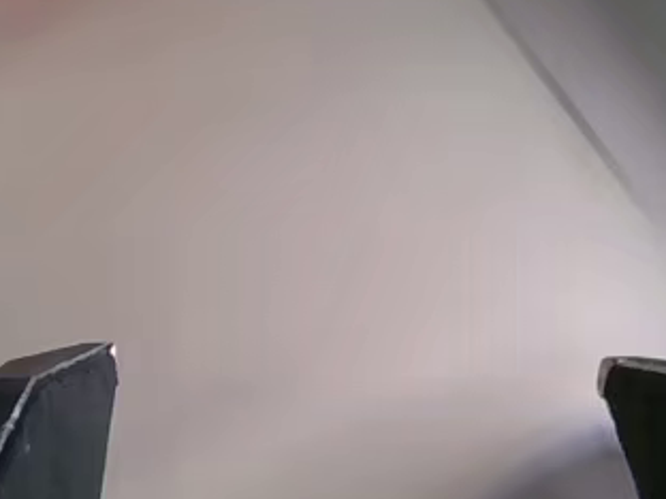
Between pixel (50, 376) and pixel (656, 203), the greater distance from the camera belongs to pixel (656, 203).
Between pixel (52, 425) and pixel (453, 77), the greater distance from the camera belongs to pixel (453, 77).
Between pixel (664, 171) and pixel (617, 387), the greater distance from the camera belongs to pixel (664, 171).
The real-world distance between pixel (453, 77) and pixel (50, 376) is approximately 213 millimetres.
From the lens, pixel (43, 427) is about 74 millimetres away.
